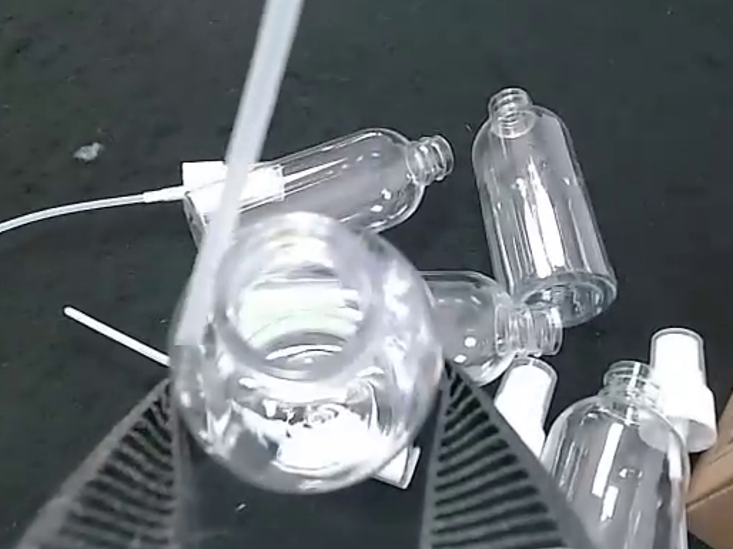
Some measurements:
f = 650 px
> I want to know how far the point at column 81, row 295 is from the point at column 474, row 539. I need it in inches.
7.9 in
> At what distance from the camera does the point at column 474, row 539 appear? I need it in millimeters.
94 mm
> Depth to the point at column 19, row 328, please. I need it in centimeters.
24.0 cm
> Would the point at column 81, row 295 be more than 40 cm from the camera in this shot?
no
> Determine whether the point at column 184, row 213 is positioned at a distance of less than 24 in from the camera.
yes
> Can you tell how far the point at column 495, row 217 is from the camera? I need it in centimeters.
25.5 cm
